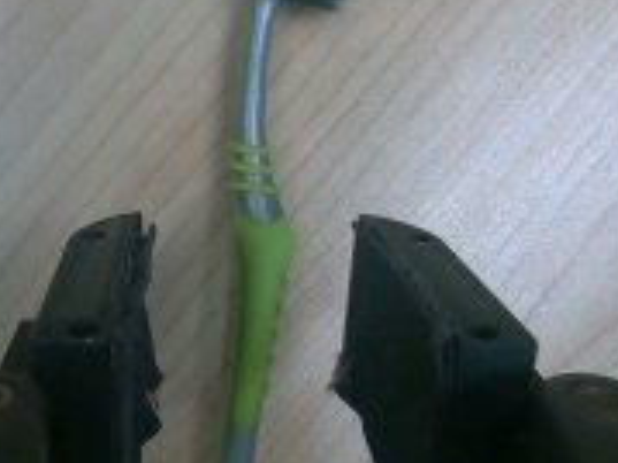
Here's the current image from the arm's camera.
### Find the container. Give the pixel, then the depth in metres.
No container in view, so I can't say.

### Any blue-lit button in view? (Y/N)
N

### Is a toothbrush in the frame? (Y/N)
Y

